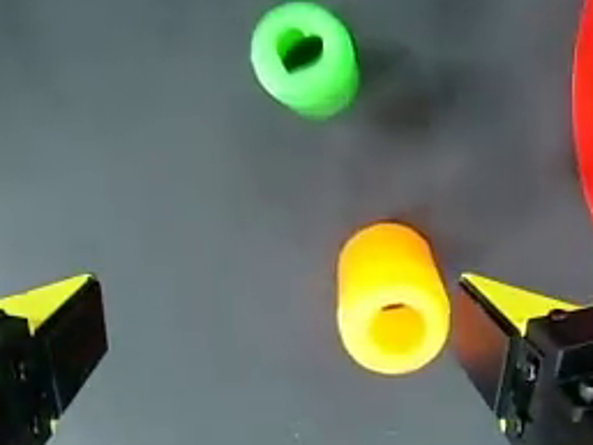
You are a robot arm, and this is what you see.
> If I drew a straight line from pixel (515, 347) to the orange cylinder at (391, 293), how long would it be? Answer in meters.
roughly 0.040 meters
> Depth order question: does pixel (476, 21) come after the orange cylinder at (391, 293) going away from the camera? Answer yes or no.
yes
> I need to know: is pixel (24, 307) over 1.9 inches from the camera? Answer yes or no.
yes
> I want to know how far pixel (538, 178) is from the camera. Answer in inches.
Roughly 5.9 inches from the viewpoint.
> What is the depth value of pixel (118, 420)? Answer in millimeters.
About 193 millimeters from the camera.
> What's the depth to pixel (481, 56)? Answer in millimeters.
About 145 millimeters.
